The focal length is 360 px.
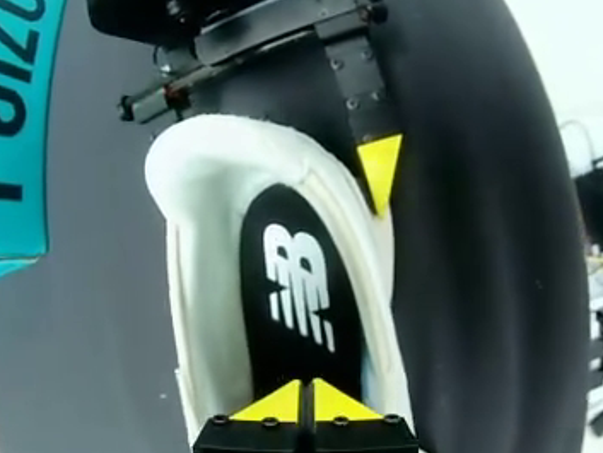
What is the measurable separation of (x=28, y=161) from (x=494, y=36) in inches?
14.90

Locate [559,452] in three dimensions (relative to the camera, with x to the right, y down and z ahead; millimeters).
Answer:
(163, 141, 151)

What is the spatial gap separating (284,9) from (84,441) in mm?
379

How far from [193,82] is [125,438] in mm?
275

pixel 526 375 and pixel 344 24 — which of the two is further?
pixel 526 375

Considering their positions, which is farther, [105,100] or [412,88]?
[105,100]

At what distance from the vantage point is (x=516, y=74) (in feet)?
0.565

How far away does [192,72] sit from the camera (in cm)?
16.9

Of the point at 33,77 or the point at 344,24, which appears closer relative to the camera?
the point at 344,24

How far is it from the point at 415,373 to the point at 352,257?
10.8cm

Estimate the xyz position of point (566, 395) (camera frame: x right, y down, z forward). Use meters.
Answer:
(0.157, 0.098, 0.154)

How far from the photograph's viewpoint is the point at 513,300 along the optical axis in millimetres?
168

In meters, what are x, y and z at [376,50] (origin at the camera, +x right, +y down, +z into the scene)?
(0.044, -0.106, 0.196)

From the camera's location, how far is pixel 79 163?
0.260 meters

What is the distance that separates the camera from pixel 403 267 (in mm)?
186

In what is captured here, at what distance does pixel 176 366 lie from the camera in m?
0.226

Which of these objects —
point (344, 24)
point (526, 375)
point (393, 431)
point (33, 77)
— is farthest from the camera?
point (33, 77)

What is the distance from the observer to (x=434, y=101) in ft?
0.609

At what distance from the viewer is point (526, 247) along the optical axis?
168 millimetres

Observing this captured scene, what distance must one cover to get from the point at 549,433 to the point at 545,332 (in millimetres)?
69

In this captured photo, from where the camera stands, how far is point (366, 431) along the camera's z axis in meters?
0.077

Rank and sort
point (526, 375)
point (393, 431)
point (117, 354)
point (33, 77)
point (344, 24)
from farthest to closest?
1. point (33, 77)
2. point (117, 354)
3. point (526, 375)
4. point (344, 24)
5. point (393, 431)

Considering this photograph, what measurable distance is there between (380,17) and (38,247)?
315 millimetres
